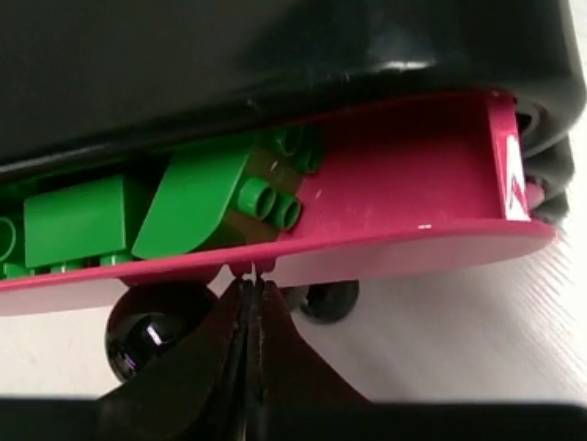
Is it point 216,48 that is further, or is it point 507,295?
point 507,295

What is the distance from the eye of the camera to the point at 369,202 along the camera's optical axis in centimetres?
14.7

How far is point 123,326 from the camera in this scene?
5.62 inches

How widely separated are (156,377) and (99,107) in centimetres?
6.4

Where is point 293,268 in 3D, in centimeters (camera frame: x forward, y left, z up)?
(14.1, 0.0, -1.1)

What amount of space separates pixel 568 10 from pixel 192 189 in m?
0.085

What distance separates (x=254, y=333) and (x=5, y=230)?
10.0 centimetres

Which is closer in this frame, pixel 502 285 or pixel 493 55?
pixel 493 55

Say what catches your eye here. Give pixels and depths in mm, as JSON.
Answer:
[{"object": "gap we see green bricks", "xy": [84, 222], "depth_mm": 150}]

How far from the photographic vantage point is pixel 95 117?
127 millimetres

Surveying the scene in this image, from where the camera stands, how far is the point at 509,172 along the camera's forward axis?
4.52 inches

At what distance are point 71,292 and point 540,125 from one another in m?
0.115

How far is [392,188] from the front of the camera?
0.477 feet

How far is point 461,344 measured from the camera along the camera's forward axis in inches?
10.55

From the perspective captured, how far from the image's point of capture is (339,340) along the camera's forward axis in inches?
11.36

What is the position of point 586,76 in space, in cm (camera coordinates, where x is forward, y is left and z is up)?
(26.8, -12.6, 6.2)

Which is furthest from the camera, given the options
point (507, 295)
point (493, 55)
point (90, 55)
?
point (507, 295)

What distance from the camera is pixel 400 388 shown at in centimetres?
27.5
